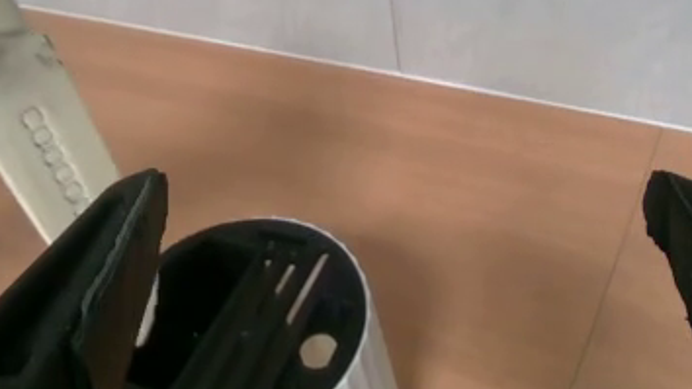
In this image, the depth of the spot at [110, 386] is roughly 99 millimeters.
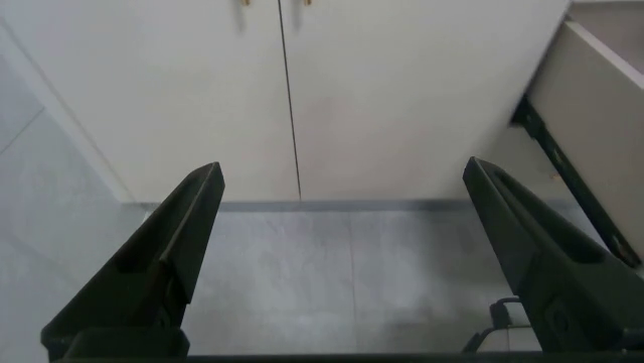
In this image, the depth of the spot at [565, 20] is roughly 465 millimeters.
